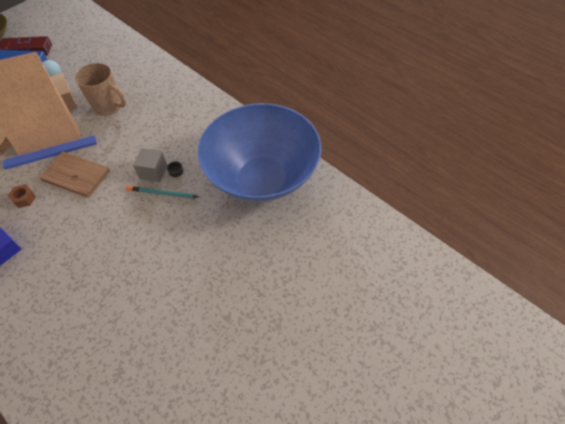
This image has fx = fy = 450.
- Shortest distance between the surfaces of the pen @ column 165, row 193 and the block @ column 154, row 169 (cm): 2.2
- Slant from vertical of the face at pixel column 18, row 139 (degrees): 11
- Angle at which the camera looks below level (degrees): 57
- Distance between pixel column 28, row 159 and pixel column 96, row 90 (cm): 19.8
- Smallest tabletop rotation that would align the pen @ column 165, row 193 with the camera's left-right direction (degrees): 9
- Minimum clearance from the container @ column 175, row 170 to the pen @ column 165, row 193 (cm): 3.7
